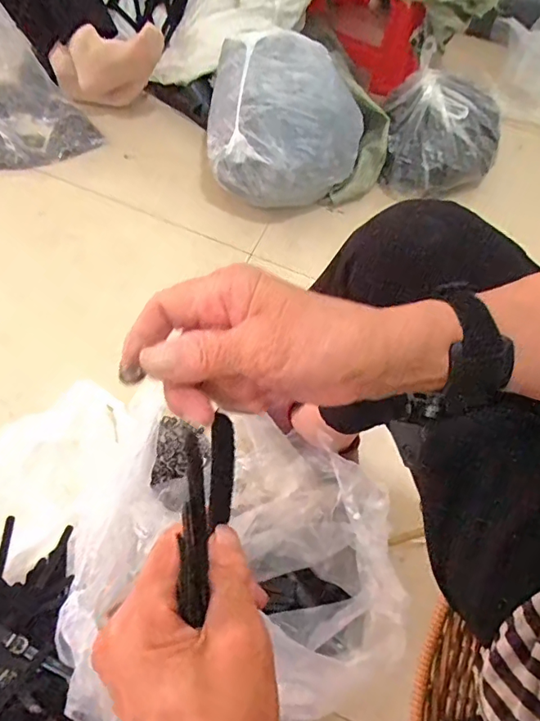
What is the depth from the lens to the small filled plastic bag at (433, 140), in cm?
95.0
